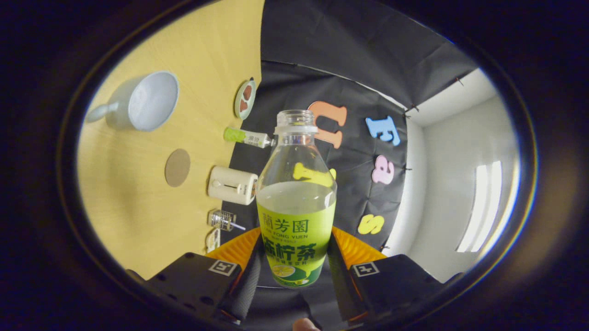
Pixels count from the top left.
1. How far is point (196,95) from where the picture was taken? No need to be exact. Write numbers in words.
twenty-three centimetres
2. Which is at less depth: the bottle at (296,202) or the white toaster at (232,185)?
the bottle
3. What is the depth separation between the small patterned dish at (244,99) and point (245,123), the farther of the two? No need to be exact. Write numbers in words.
twenty-one centimetres
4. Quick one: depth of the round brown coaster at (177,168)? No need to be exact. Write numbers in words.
twenty-four centimetres
